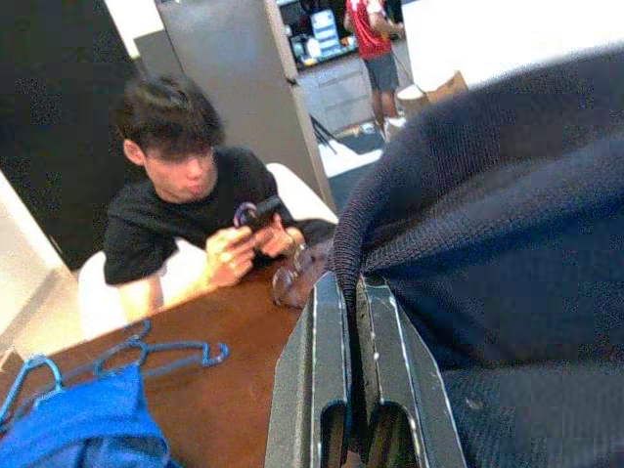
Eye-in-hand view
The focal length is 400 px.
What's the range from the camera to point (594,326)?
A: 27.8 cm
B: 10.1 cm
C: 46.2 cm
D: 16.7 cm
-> B: 10.1 cm
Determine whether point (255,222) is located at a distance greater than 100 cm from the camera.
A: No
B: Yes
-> A: No
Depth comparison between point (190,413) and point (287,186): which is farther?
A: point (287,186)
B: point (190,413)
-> A: point (287,186)
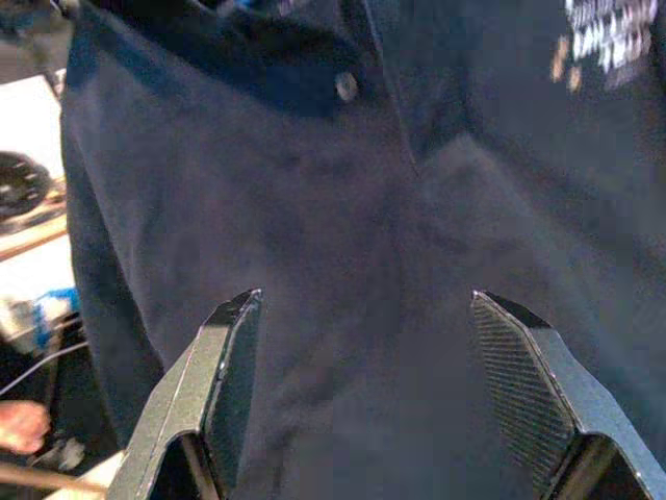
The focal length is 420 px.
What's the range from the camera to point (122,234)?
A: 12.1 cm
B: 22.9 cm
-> B: 22.9 cm
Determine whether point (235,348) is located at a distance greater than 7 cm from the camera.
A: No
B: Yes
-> B: Yes
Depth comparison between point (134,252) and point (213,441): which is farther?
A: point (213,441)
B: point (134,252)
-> B: point (134,252)
